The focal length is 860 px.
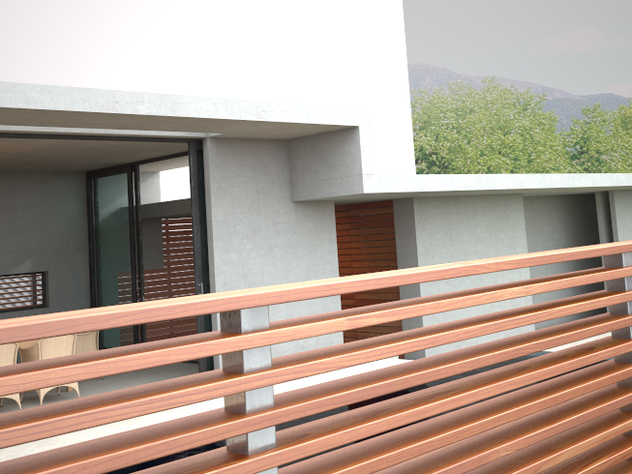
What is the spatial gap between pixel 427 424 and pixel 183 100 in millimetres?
7732

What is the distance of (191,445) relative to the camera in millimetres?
1782

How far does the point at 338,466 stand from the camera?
2092mm

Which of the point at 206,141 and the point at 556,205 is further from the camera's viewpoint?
the point at 556,205

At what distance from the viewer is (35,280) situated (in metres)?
15.3

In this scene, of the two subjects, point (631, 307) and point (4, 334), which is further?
point (631, 307)

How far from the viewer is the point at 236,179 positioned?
473 inches

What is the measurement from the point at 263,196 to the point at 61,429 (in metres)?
10.8

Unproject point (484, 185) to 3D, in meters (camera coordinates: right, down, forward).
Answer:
(2.67, -0.81, 13.44)

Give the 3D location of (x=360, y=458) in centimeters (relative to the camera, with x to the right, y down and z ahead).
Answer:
(11, 53, 215)

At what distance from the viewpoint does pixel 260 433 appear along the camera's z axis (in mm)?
1944

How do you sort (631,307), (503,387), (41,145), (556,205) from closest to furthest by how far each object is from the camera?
1. (503,387)
2. (631,307)
3. (41,145)
4. (556,205)

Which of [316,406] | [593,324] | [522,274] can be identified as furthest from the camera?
[522,274]

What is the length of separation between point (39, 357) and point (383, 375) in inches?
370

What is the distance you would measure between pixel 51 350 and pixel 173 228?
22.1 feet

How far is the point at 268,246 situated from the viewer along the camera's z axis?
12.4 meters

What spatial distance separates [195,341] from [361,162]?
987 centimetres

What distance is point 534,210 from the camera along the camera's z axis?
19.7 meters

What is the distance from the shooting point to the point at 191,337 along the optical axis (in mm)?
1924

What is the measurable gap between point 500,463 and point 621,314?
33.4 inches

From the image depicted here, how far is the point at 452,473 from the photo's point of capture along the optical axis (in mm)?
2324

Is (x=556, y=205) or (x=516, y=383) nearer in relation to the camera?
(x=516, y=383)

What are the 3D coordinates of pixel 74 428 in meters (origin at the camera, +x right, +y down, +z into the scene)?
(-0.43, 0.34, 1.62)
